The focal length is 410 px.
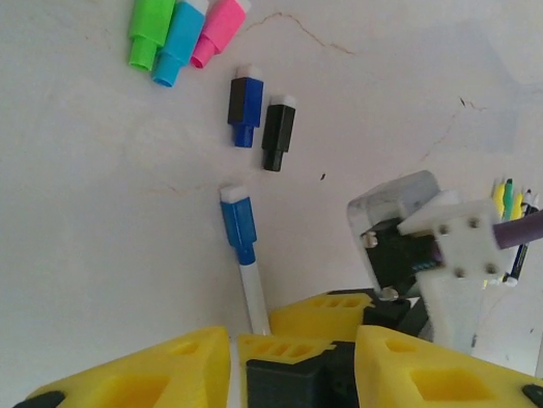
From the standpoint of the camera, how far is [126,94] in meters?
0.17

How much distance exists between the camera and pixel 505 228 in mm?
125

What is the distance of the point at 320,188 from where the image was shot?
25.5 centimetres

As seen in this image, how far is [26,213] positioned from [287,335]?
14.3 centimetres

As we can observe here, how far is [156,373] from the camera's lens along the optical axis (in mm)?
72

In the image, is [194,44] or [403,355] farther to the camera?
[194,44]

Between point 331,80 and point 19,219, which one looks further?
point 331,80

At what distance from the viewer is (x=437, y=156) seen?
35.2cm

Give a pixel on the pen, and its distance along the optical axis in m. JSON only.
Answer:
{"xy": [254, 294], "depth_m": 0.224}

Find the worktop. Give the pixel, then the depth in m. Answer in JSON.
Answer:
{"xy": [57, 237], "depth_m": 0.158}

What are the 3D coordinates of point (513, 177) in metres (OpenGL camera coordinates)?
(0.297, 0.033, -0.487)

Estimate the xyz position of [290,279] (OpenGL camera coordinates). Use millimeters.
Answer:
(12, -45, -246)

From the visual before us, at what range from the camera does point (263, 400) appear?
168mm

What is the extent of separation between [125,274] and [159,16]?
0.355 feet

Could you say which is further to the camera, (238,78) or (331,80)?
(331,80)

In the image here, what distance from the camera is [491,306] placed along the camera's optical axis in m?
0.49

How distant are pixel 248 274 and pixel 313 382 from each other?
0.08 meters

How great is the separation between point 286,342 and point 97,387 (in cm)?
12.7

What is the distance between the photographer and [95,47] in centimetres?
15.8
